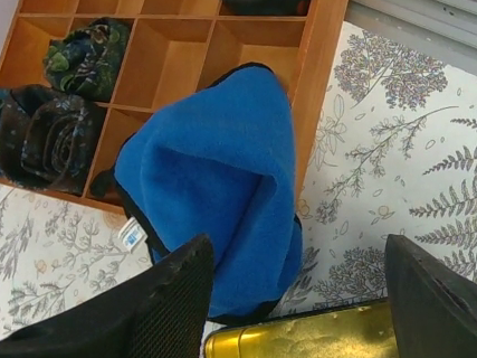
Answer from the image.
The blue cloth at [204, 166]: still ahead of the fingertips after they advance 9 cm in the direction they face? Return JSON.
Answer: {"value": true}
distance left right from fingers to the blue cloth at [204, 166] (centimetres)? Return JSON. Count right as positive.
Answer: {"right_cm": -6.1}
